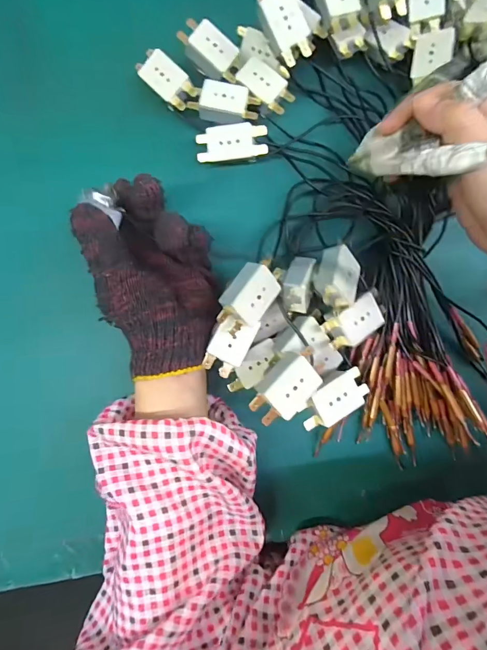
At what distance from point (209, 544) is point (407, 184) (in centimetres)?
31.0

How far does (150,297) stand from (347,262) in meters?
0.146

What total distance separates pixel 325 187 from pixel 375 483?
260mm

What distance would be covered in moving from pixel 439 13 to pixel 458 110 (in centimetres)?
18.2

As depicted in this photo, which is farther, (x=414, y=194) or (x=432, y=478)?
(x=432, y=478)

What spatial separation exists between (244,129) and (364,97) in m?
0.119

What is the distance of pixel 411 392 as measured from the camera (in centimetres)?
33.2

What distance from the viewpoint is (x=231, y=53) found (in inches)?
12.08

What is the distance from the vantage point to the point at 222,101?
304 millimetres

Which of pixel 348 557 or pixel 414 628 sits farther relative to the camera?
pixel 348 557

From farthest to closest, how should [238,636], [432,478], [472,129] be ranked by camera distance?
[432,478] > [238,636] > [472,129]

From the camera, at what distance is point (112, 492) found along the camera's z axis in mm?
251

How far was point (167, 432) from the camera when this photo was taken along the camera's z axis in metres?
0.243

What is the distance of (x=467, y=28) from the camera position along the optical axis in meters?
0.327

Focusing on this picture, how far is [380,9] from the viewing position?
0.307m

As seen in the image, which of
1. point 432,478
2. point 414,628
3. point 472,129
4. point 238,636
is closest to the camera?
point 414,628

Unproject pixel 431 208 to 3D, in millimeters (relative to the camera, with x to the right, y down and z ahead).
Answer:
(150, -95, 308)

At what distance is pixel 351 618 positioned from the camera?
207 millimetres

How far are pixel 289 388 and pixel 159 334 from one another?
9.6cm

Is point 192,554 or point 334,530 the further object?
point 334,530

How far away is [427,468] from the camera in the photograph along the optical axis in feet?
1.145

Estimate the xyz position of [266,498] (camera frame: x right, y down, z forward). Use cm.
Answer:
(1.8, 14.5, 33.0)

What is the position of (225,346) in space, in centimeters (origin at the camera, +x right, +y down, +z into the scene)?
(-1.4, 1.5, 28.0)
